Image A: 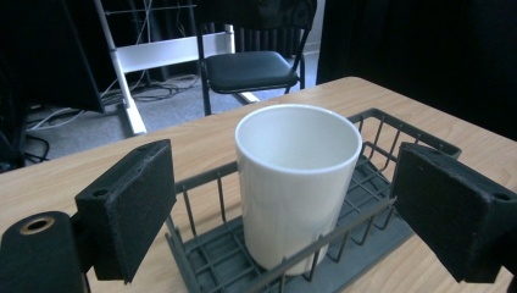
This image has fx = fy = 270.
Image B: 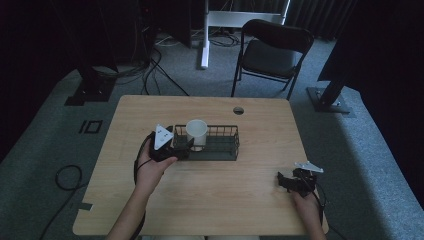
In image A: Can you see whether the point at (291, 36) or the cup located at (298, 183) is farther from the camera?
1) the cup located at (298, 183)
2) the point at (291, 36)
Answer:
2
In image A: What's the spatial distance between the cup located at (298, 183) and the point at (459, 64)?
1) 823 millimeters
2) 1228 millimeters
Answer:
2
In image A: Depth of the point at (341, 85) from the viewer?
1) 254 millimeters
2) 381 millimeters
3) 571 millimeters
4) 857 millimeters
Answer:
3
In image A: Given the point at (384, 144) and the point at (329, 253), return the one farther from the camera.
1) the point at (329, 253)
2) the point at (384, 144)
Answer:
2
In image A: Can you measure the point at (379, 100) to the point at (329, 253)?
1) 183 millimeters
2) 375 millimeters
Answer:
2
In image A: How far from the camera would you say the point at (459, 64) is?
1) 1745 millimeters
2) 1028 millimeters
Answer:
2
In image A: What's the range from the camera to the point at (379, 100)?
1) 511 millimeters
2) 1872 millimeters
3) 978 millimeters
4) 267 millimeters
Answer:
1
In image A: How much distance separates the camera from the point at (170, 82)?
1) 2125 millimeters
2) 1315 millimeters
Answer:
1
